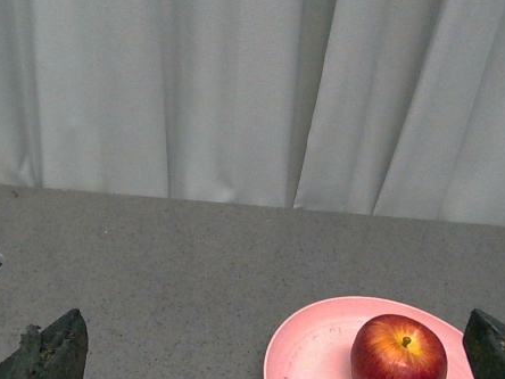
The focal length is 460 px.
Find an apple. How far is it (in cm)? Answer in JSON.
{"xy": [399, 362], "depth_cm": 37.2}
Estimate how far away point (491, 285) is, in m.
0.590
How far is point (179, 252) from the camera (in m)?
0.618
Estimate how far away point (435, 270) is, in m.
0.610
